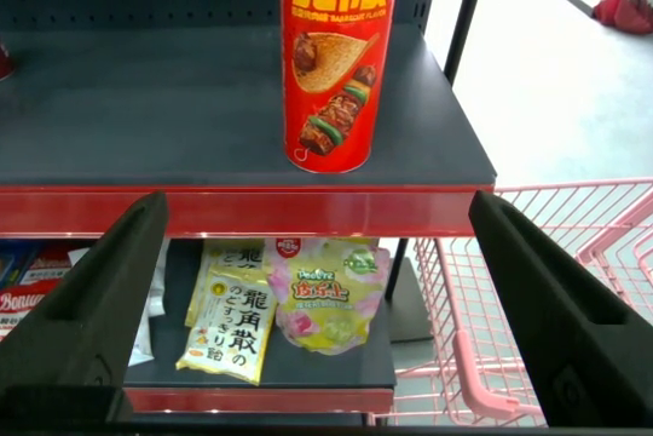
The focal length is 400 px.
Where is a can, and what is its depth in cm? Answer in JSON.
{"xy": [334, 29], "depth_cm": 21.5}
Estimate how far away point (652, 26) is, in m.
2.56
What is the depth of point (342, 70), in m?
0.23
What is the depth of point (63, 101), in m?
0.38
